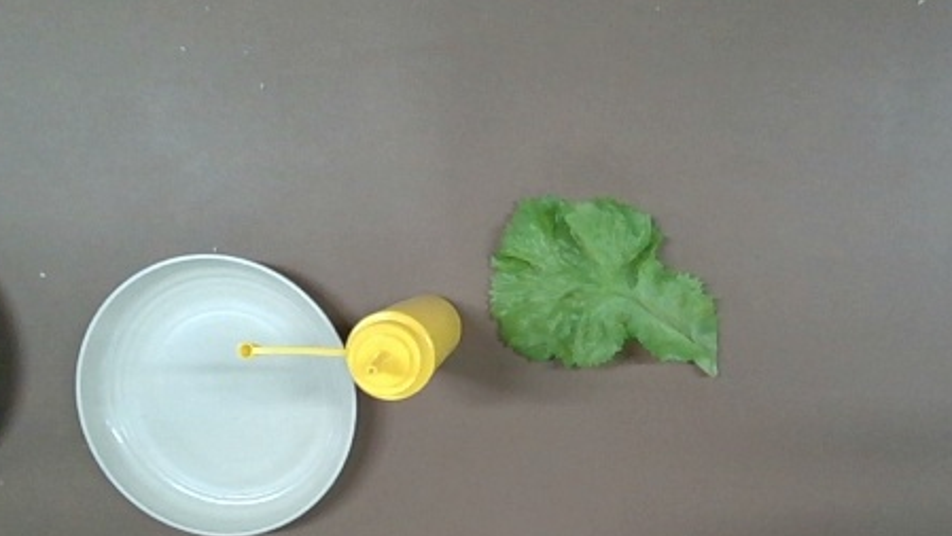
Edge to edge, how wide is the leaf in inches? Use a full sentence.
The real width of the leaf is roughly 6 inches.

